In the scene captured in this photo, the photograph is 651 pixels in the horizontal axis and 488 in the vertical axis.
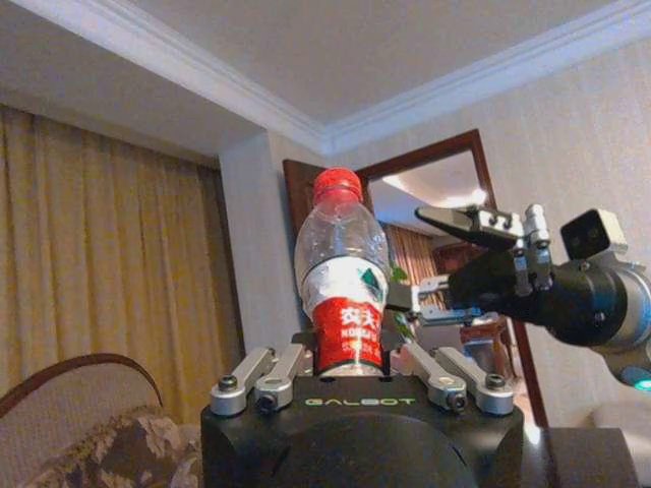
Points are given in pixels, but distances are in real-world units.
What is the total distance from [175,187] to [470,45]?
6.882ft

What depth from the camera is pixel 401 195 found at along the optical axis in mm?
2852

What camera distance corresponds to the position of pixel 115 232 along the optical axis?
7.661ft

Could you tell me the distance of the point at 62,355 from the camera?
1939 millimetres

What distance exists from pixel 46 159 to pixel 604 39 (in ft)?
10.059

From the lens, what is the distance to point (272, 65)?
2.242m

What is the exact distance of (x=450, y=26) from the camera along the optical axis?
2108mm

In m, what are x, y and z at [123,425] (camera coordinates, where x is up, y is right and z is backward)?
(-0.587, -0.677, -1.319)

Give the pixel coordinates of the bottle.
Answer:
[342, 273]

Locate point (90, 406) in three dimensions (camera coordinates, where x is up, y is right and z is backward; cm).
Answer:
(-56.6, -85.4, -142.8)

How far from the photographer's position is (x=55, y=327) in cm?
194.8

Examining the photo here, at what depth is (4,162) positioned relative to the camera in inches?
75.77

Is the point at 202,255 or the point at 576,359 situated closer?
the point at 576,359

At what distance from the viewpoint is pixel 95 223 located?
7.366 feet

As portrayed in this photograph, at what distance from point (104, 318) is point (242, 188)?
1.087 m

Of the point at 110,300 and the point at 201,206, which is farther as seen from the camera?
the point at 201,206

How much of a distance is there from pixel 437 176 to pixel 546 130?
27.15 inches

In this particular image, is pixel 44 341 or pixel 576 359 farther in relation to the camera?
pixel 576 359
